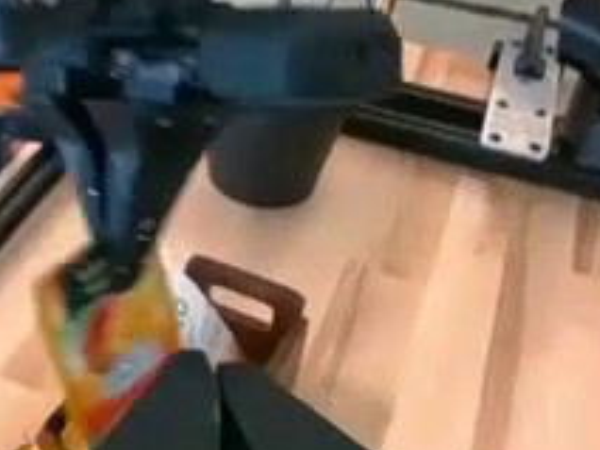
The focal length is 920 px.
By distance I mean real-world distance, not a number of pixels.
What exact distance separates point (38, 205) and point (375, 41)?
0.408 meters

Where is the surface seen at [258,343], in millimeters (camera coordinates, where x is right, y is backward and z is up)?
(-25, -530, -68)

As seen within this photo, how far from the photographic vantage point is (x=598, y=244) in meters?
0.693

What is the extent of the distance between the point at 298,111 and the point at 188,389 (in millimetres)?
521

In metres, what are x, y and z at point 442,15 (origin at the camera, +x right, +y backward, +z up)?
(0.412, -2.875, 0.629)

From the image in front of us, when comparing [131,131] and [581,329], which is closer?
[131,131]

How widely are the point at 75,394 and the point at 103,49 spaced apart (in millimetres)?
132

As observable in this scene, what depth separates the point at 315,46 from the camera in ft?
0.870

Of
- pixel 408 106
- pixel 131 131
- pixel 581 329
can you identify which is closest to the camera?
pixel 131 131

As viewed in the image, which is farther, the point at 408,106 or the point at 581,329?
the point at 408,106

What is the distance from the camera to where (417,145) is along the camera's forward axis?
75.1 cm

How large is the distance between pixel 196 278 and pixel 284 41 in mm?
280

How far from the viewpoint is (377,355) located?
574mm

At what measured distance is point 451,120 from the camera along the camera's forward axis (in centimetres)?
77.4

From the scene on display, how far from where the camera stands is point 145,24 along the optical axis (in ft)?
0.969

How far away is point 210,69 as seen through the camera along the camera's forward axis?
275mm

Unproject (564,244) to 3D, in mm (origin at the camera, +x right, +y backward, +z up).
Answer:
(182, -688, -14)

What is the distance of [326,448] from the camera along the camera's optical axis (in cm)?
8.2

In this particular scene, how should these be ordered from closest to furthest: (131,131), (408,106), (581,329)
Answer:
(131,131) < (581,329) < (408,106)

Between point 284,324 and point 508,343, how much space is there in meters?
0.159

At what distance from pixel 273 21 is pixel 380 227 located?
41.5 centimetres

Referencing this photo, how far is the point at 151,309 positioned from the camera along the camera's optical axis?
35.4cm
